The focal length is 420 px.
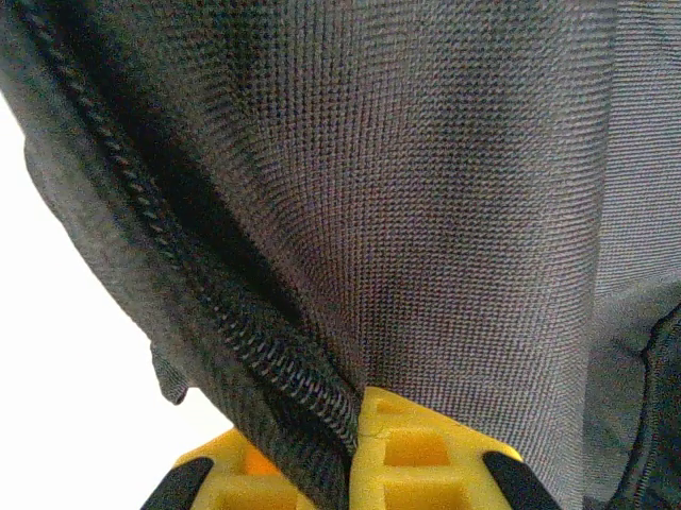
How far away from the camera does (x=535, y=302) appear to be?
8.9cm

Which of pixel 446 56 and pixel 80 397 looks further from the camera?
pixel 80 397

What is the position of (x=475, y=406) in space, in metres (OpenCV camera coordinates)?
(0.032, 0.036, 0.099)

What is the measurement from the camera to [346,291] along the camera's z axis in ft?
0.314

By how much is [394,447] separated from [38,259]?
15.5 centimetres

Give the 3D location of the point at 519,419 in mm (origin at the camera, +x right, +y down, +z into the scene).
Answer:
(42, 39, 98)

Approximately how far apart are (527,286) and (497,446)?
3.6 centimetres

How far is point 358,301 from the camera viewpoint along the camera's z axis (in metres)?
0.097

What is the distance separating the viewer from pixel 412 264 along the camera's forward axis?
91 mm

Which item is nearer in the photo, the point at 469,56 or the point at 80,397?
the point at 469,56

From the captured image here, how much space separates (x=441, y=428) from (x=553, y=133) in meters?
0.057

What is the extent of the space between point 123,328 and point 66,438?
0.054 m

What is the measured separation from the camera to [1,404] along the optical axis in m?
0.164

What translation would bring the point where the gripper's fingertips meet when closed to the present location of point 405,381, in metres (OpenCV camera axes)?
(0.014, -0.004, 0.007)

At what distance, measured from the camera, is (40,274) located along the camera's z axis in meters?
0.159

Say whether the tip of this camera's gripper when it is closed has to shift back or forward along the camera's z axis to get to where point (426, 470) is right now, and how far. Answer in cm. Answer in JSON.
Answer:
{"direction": "back", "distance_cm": 3.4}

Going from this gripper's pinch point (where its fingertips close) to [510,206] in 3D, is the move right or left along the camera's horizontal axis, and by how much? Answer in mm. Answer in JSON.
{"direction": "right", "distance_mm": 32}

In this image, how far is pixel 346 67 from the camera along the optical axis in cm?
7.4

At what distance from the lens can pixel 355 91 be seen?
0.076 m

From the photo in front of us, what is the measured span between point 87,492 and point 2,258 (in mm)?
110

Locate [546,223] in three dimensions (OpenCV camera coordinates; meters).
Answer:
(0.041, -0.006, 0.083)

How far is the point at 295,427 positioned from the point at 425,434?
2.2 cm

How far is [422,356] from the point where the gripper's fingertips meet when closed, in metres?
0.021

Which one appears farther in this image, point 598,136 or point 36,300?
point 36,300

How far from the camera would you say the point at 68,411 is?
0.571 feet
